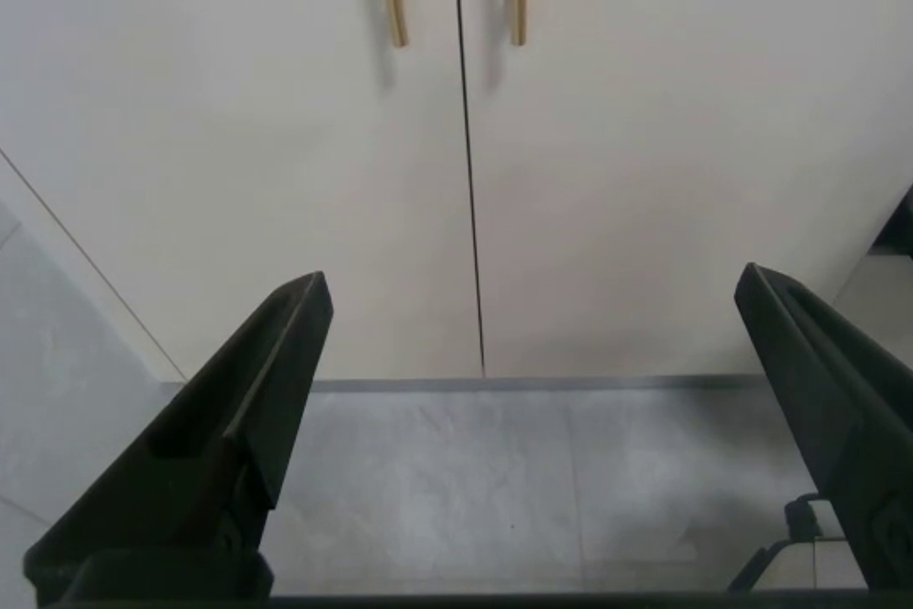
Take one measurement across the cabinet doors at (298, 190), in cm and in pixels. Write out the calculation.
Real size ≈ 37.6 cm
Opposite edges: (32, 190), (469, 190)
Size in pixels = 469 − 32 = 437 px
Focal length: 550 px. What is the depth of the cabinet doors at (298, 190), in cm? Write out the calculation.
Depth = focal length × real size / size in pixels = 550 × 37.6 / 437 = 47.3 cm
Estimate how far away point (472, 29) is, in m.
0.37
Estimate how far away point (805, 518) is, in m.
0.50
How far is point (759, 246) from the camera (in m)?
0.53
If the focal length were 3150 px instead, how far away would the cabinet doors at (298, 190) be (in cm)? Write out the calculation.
Depth = focal length × real size / size in pixels = 3150 × 37.6 / 437 = 271.0 cm
